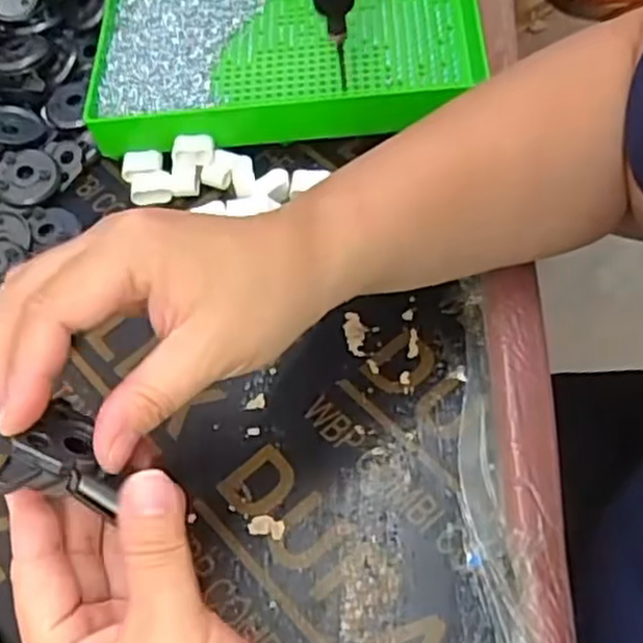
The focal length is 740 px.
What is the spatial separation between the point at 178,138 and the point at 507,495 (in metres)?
0.284

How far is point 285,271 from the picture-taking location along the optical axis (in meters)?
0.289

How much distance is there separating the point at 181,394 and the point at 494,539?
16.9 cm

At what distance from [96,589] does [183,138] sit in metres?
0.289

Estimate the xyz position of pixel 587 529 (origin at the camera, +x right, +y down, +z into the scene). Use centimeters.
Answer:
(15.3, 12.3, 43.7)

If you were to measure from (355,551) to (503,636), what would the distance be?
0.074 meters

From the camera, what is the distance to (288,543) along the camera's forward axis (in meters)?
0.351

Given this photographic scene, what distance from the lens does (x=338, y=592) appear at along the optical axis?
336 mm

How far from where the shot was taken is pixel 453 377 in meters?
0.396

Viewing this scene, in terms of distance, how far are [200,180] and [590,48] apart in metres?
0.226

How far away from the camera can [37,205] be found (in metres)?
0.469

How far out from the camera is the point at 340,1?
38.1cm

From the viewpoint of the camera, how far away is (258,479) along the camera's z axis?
0.369m

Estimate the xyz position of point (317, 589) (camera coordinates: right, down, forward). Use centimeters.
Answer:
(-0.3, 12.6, 33.7)

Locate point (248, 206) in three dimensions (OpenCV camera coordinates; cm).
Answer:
(-4.6, -6.7, 45.4)

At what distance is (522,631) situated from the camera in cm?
32.2

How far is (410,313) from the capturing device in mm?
418

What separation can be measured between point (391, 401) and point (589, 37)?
0.205 meters
